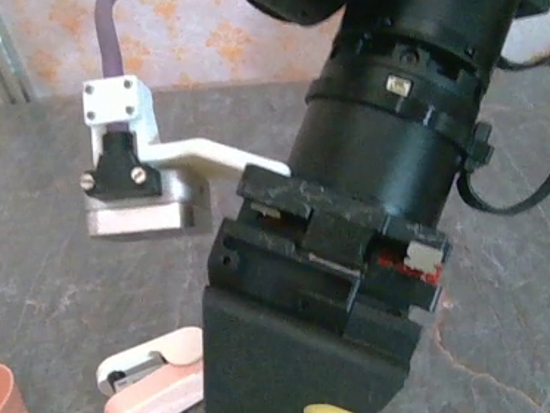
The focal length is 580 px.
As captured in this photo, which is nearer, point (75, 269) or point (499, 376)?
point (499, 376)

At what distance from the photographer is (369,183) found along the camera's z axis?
0.180m

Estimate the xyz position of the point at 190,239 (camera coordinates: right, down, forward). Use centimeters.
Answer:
(-6.4, 2.5, 43.6)

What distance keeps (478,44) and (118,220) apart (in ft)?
0.433

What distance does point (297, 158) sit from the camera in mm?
197

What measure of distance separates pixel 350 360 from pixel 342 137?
0.230 feet

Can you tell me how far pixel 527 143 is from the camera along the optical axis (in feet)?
1.508

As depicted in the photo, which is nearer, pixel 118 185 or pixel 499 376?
pixel 118 185

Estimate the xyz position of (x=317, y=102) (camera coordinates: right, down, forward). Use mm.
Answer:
(14, -35, 198)

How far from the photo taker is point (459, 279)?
351 millimetres

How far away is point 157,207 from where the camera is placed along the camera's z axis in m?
0.200

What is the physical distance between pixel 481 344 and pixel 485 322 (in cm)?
1.6

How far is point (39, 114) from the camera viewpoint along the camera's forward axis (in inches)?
28.78

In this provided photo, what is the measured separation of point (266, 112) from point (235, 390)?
0.464 metres

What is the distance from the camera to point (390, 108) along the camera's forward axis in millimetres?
181

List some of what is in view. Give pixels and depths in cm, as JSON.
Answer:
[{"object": "stapler", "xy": [152, 381], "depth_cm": 29.5}]

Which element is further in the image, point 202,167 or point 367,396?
point 202,167

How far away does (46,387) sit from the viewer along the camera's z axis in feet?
1.105
